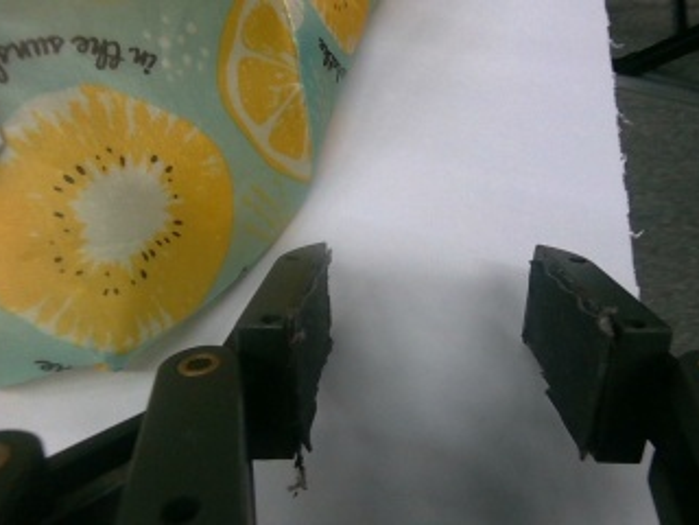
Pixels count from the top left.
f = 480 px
1. How far back from the lens is the spot at pixel (501,313)?
114 mm
2. Quick one: depth of the spot at pixel (269,79)?
110 mm
3. How far does the camera sit from the spot at pixel (638,211)?
902 mm
4. Distance from the spot at pixel (505,458) to the spot at pixel (654,145)?
1145 mm
5. Report the depth value at the spot at pixel (505,458).
97 mm
6. Depth of the spot at pixel (649,272) from the viewer?
831 mm
